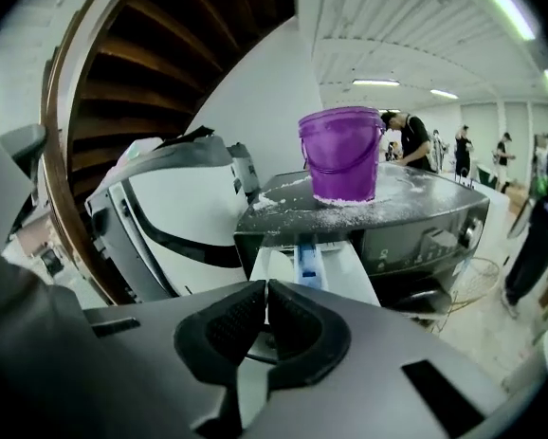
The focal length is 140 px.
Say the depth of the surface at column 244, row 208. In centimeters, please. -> Approximately 65.0 cm
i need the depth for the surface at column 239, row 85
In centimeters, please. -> Approximately 113.6 cm
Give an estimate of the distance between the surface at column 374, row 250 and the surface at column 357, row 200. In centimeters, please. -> Approximately 10.1 cm
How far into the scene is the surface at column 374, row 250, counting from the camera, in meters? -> Approximately 0.195 m
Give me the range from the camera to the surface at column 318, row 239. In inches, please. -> Approximately 8.8 in
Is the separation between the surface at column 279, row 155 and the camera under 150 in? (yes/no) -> Yes
